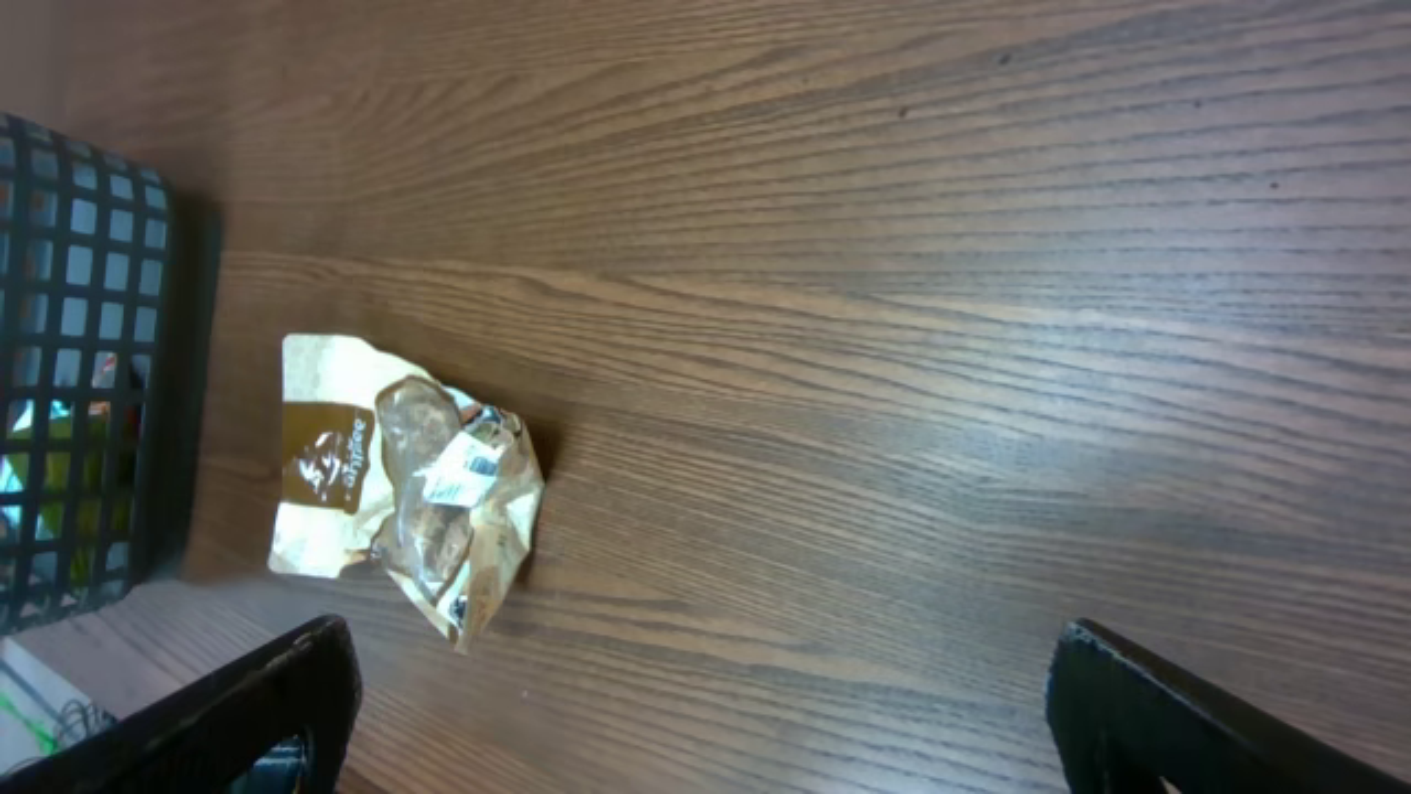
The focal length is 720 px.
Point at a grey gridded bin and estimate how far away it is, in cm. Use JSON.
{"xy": [111, 243], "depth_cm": 51.9}
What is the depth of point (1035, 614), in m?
0.289
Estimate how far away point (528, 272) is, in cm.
42.9
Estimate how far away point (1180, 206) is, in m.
0.273
